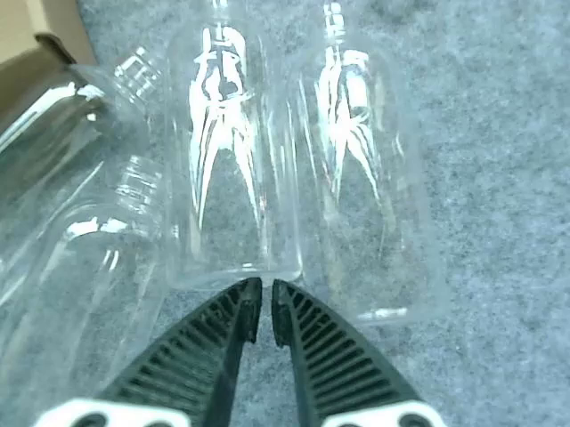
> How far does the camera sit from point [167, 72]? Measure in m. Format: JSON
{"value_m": 0.172}
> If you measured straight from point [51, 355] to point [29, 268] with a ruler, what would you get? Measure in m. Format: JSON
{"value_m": 0.035}
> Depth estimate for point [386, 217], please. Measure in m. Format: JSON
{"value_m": 0.148}
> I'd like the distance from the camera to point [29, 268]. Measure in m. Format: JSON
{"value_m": 0.156}
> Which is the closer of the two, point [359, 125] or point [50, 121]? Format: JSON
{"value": "point [50, 121]"}
